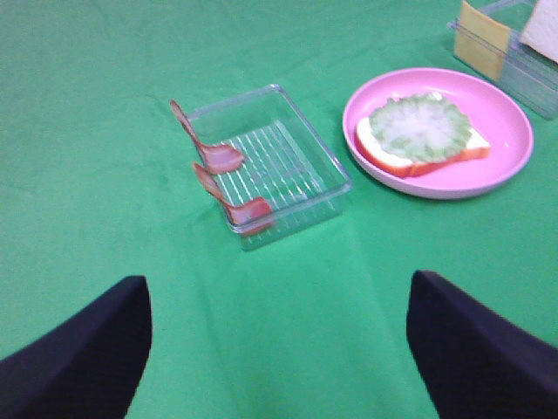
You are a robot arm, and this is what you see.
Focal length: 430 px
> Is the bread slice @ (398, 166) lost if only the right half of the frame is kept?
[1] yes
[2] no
[2]
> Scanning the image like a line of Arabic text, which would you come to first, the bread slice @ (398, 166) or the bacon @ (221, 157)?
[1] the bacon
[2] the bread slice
[2]
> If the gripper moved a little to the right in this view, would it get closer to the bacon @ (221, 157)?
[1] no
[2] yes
[1]
